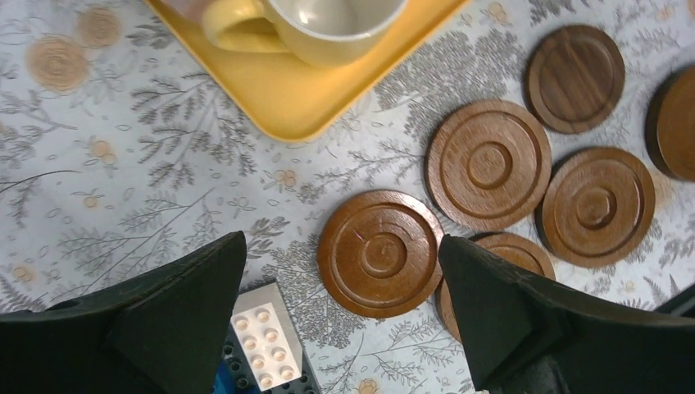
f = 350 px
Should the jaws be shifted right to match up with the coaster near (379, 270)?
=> yep
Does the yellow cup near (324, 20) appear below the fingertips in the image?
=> Nope.
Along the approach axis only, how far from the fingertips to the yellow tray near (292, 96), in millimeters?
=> 157 millimeters or so.
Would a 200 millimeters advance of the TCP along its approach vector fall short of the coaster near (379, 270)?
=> nope
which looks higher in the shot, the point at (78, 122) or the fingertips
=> In the shot, the point at (78, 122) appears higher than the fingertips.
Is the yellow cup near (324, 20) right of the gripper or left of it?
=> The answer is left.
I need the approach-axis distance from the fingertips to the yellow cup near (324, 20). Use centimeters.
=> 19.8 centimeters along the approach axis.
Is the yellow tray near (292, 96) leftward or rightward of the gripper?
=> Easy: left.
